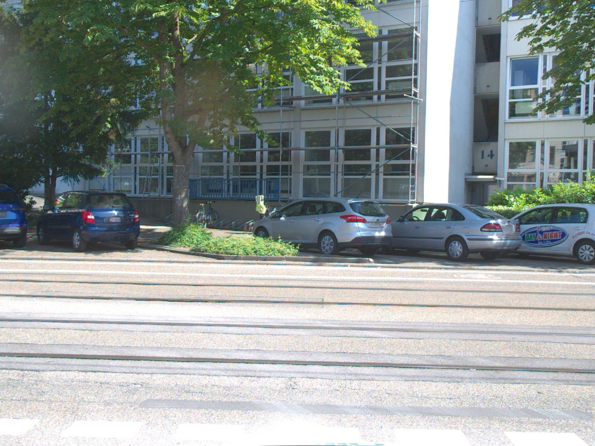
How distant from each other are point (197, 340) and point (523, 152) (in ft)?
99.6

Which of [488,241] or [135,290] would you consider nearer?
[135,290]

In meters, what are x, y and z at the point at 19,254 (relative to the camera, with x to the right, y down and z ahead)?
(-6.88, 0.75, 14.95)

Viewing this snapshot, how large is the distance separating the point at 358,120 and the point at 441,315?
16.9 m

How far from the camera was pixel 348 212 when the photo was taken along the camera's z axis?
1507 cm

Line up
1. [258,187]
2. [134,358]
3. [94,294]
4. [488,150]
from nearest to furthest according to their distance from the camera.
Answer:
[134,358] → [94,294] → [258,187] → [488,150]

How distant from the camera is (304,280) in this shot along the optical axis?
11152mm

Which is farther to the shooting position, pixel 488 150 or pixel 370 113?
pixel 488 150

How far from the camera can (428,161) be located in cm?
2351

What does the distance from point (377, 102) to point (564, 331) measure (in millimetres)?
18195

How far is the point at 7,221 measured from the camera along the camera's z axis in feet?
50.4

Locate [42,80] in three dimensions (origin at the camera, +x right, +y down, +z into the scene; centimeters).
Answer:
(-724, -388, 1714)

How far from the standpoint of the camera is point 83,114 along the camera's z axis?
18.8 metres

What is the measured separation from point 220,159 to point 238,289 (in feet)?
68.5

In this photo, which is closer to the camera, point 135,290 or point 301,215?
point 135,290

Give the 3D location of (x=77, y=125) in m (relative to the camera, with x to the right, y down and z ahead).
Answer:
(-7.42, -3.13, 20.37)

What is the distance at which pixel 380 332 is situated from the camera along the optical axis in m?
6.72

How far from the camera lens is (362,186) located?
24.4 metres

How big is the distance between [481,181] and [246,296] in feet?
71.2

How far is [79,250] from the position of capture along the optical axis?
15.2 m

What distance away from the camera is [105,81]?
61.7 ft

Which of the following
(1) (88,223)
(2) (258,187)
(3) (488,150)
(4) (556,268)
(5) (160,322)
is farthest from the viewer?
(3) (488,150)

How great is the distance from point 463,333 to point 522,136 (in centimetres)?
2352
